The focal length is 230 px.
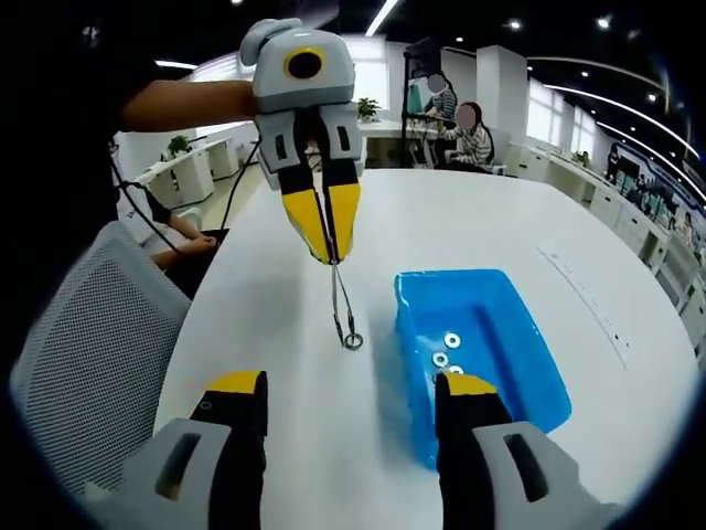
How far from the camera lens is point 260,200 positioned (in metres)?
0.516

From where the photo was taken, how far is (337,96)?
14.5cm

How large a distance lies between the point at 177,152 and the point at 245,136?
4.595 feet

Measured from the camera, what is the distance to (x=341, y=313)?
0.248m

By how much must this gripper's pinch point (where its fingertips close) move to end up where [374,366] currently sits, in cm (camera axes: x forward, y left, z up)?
(7.3, -1.4, -2.5)

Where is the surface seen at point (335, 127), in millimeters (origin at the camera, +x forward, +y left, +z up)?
(152, 14, 107)

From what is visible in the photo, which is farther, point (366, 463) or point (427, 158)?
point (427, 158)

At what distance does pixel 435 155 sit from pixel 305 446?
250.1 centimetres

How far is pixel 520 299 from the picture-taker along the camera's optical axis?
18.0 centimetres

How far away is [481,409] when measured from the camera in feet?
0.214

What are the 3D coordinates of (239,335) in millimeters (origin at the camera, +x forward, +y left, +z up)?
(223, 124, -70)

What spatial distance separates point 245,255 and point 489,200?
1.850 feet

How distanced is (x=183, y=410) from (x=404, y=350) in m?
0.223

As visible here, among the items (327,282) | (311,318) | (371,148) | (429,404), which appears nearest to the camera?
(429,404)

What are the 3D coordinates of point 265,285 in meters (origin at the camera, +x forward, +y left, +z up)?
(0.284, 0.115, -0.020)

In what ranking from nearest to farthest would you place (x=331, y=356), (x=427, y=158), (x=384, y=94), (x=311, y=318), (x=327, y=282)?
(x=331, y=356)
(x=311, y=318)
(x=327, y=282)
(x=427, y=158)
(x=384, y=94)

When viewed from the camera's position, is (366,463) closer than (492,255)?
Yes

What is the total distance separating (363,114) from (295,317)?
3058 millimetres

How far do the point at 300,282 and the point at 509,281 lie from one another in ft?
0.794

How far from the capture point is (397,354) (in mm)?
206

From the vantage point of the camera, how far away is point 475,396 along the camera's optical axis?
0.073 metres

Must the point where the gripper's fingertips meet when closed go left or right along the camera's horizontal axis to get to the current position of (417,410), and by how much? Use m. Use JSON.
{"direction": "right", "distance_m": 0.042}

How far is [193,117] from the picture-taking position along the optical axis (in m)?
0.176

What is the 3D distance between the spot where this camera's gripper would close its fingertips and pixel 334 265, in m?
0.070

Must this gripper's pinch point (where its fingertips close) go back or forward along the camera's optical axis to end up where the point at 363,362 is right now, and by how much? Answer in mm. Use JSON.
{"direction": "forward", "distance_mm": 76}

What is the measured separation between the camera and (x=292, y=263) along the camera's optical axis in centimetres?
31.8

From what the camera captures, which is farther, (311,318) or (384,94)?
(384,94)
